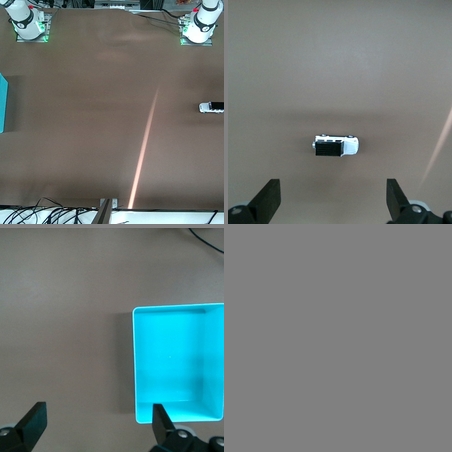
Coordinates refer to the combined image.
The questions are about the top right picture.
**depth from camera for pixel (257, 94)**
The depth is 526 mm.

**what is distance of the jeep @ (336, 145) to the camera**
I'd estimate 500 mm.

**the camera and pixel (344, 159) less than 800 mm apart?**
yes

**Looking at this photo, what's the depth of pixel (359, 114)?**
Its depth is about 533 mm.

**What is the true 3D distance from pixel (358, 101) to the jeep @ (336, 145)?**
My estimate is 142 mm.

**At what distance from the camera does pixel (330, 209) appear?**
Roughly 592 mm.

